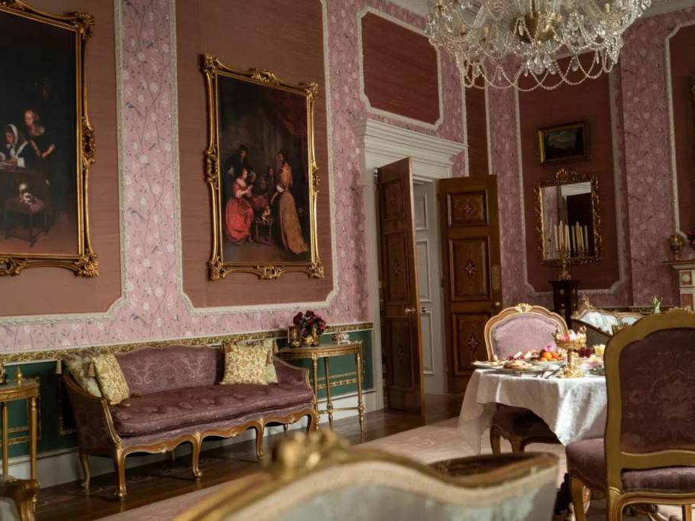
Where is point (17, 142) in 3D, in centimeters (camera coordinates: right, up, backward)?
(-211, 76, -477)

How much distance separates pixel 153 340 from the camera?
5482 mm

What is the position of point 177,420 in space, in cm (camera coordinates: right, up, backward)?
(-106, -99, -463)

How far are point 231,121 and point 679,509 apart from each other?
4280 millimetres

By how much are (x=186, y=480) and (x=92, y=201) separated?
200cm

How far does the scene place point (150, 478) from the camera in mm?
4849

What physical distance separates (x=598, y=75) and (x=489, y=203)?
189 cm

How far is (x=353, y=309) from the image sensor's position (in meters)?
7.24

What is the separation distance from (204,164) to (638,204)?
527cm

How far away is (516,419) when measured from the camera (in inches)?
144

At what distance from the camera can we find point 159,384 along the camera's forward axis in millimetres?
5275

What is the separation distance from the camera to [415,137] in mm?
7894

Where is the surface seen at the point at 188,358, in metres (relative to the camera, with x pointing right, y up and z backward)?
(-1.18, -0.73, -5.52)

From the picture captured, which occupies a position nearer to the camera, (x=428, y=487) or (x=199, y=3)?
(x=428, y=487)

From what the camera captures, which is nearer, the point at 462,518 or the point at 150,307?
the point at 462,518

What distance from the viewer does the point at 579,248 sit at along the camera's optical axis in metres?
9.10

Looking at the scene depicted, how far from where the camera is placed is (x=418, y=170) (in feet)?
26.3

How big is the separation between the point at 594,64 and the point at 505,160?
1.57m

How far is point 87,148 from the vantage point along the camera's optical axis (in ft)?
16.8

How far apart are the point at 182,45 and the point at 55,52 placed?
1103mm

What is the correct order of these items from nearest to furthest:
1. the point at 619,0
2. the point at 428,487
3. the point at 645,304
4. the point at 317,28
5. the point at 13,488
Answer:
the point at 428,487
the point at 13,488
the point at 619,0
the point at 317,28
the point at 645,304

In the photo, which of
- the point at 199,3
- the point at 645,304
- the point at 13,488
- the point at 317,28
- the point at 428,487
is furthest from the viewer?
the point at 645,304
